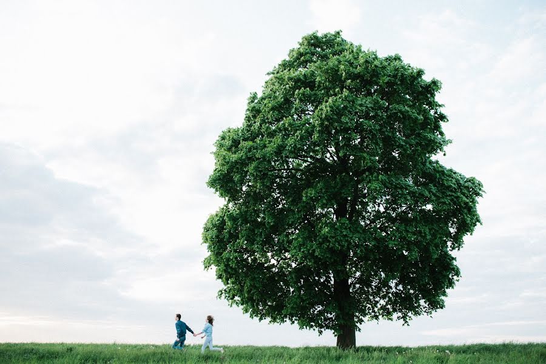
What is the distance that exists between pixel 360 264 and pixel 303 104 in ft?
28.3

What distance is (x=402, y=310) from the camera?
23.0 m

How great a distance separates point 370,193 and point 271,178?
4716 millimetres

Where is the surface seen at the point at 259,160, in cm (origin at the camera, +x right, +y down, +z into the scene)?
(-61, -101, 2062)

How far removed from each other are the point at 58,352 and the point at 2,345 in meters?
6.55

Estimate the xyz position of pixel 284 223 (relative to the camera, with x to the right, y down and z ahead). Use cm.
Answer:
(55, 202, 2131)

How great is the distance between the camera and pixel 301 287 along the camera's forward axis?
21.3m

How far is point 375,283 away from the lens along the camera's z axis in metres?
23.2

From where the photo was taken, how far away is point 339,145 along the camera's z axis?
20609mm

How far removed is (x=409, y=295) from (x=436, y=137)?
8.17 m

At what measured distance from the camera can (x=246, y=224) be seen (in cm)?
2197

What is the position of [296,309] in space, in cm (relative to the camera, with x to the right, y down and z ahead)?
(113, 602, 2075)

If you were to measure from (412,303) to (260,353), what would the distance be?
8489 mm

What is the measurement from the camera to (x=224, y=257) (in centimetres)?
2186

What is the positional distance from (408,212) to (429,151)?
3.37 m

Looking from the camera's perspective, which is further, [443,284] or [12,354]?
[443,284]

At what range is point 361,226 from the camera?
20188mm

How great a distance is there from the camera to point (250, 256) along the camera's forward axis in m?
22.6

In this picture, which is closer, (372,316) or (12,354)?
(12,354)

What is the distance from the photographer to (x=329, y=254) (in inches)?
773
